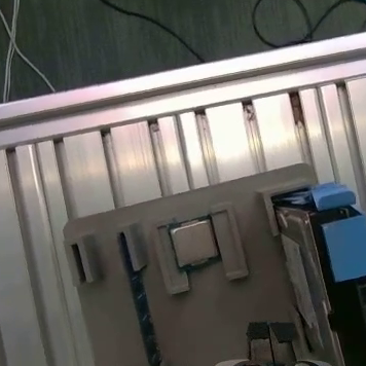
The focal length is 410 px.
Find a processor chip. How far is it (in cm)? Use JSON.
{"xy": [192, 241], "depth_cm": 31.8}
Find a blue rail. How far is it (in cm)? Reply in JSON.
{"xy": [343, 241], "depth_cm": 17.9}
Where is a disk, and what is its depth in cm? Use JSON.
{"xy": [325, 271], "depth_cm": 18.2}
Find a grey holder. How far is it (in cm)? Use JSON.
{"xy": [215, 324], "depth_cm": 32.6}
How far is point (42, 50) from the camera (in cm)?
118.3
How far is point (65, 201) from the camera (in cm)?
33.7
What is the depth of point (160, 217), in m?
0.326
